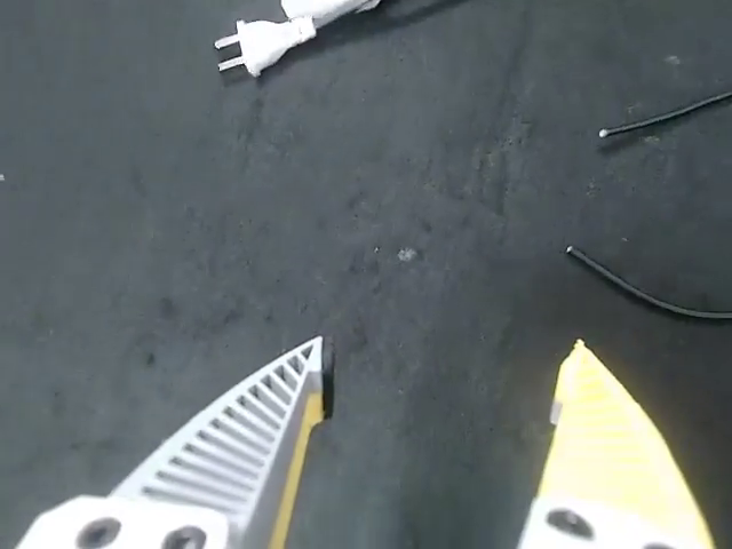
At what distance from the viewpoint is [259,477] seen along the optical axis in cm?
8.8

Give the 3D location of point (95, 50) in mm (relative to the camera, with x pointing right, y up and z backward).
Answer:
(-142, 120, -287)

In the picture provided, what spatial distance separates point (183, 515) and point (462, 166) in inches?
8.34

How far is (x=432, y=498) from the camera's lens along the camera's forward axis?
0.24 meters

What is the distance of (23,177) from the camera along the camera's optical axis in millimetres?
284

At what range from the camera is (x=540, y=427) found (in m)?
0.24

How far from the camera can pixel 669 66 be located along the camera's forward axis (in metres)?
0.24

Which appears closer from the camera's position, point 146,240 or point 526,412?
point 526,412

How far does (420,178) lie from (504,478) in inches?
5.73

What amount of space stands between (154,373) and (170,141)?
121 mm

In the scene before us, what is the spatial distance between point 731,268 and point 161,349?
27.2 cm

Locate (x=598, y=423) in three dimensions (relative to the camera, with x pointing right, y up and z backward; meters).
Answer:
(0.047, -0.030, -0.101)

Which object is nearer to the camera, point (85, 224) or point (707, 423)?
point (707, 423)

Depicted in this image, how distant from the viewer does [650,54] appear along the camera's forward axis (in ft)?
0.81

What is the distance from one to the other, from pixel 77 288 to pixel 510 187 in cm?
22.7

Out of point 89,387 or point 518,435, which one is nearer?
point 518,435

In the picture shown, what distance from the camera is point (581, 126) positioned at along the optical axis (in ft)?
0.81

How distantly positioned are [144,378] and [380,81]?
0.19m

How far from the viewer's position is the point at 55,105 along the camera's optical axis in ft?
0.94

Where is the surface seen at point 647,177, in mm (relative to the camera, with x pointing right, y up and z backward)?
(135, 42, -241)

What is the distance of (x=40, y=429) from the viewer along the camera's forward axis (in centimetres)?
27.0
